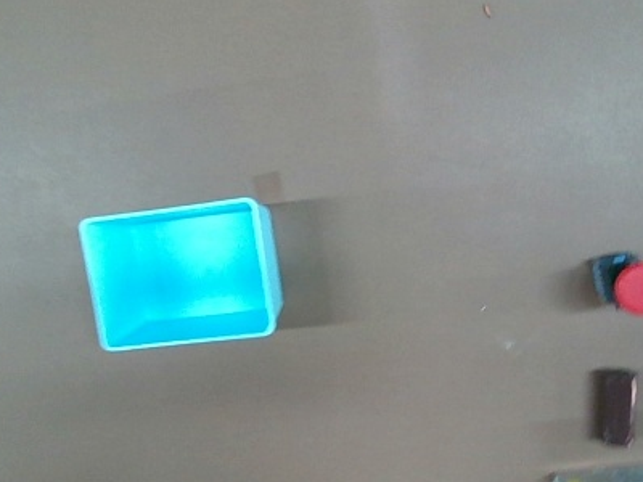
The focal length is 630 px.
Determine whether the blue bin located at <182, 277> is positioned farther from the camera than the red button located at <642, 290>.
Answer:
yes
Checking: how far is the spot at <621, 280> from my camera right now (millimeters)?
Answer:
444 millimeters
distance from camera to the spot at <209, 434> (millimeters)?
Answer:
578 millimeters
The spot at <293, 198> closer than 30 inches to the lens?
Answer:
yes
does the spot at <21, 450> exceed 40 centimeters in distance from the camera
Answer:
yes
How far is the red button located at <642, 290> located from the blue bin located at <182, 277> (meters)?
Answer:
0.380 meters
